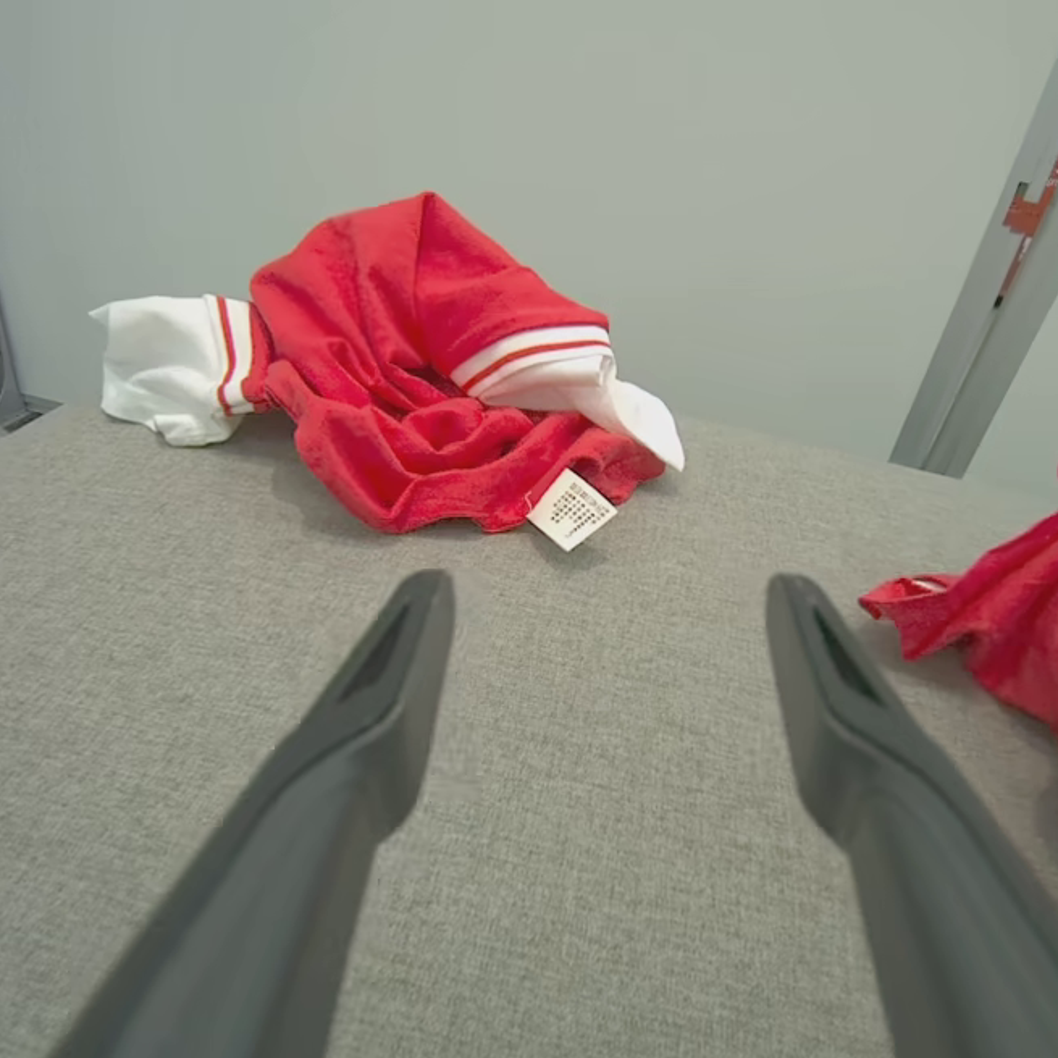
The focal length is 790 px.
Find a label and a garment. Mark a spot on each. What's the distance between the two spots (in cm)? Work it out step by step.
Label: pixel (574, 511), depth ≈ 30.1 cm
Garment: pixel (409, 341), depth ≈ 34.9 cm
Offset in the image plane ≈ 10.7 cm
Depth offset = 34.9 − 30.1 = 4.8 cm
Distance = √(offset in the image plane² + depth offset²) = √(10.7² + 4.8²) = 11.7 cm
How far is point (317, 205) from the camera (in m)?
0.735
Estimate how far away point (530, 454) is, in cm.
31.7
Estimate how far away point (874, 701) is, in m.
0.080
